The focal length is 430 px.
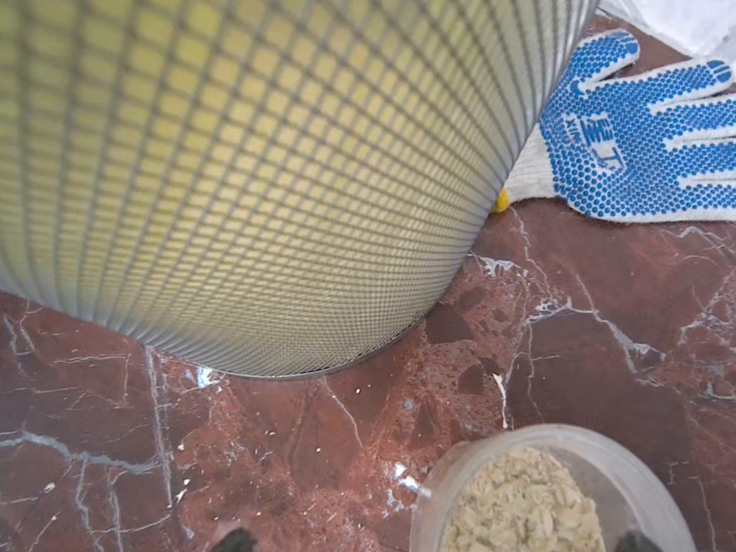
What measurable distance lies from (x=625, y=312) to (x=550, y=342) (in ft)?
0.166

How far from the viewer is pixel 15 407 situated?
0.762 feet

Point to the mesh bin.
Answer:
(229, 153)

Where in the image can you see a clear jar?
[634,483]

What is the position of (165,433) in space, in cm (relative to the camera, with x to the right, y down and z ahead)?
(-9.8, 7.3, 22.3)

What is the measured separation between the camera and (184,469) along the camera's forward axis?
0.217 meters

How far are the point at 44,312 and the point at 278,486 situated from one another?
5.90 inches

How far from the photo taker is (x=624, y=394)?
0.215m

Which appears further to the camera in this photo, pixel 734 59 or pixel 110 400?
pixel 734 59

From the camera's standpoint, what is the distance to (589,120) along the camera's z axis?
0.274 metres

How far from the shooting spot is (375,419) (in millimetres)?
219

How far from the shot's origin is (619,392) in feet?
0.707

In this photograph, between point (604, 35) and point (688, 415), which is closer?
point (688, 415)

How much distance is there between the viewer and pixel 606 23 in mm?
312

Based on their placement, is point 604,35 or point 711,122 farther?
point 604,35

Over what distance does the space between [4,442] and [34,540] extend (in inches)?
1.83

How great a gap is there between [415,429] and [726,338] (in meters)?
0.190

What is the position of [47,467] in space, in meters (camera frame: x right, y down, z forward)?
(-0.149, 0.085, 0.221)

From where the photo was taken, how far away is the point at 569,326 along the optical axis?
23.0 cm
